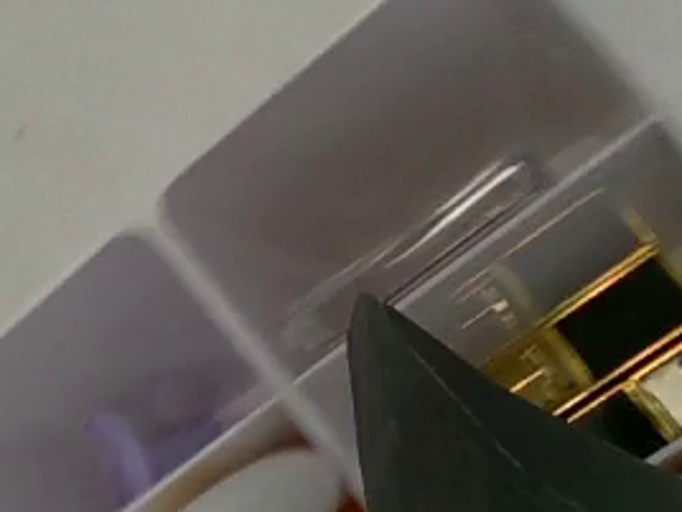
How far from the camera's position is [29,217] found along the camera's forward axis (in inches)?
16.21

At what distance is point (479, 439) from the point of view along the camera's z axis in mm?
96

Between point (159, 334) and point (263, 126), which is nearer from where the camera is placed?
point (263, 126)

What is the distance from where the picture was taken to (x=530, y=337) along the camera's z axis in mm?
294

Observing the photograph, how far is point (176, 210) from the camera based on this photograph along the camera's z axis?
224 millimetres

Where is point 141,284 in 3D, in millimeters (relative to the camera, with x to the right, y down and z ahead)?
(-49, 7, 241)

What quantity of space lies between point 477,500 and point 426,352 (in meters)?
0.03

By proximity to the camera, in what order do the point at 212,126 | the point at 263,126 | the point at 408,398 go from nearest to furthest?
the point at 408,398 < the point at 263,126 < the point at 212,126

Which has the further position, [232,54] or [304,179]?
[232,54]

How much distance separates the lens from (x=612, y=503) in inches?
3.20

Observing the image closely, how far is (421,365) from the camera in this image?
117 millimetres

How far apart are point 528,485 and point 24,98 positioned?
0.39m

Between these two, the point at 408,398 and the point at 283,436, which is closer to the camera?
the point at 408,398

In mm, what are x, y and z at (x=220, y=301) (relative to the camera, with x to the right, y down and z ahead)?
(-30, 11, 249)

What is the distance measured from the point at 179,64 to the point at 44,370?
175 millimetres

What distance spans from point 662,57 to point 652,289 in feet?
0.26

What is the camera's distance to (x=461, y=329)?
26.6 centimetres

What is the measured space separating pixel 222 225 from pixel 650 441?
12.5cm

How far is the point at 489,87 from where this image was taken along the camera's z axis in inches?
10.21

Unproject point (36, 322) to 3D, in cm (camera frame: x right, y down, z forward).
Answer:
(-7.5, 1.6, 23.9)

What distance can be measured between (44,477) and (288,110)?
0.390 feet

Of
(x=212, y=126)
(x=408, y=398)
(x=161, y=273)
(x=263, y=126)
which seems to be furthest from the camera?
(x=212, y=126)

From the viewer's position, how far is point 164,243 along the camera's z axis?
0.759 feet
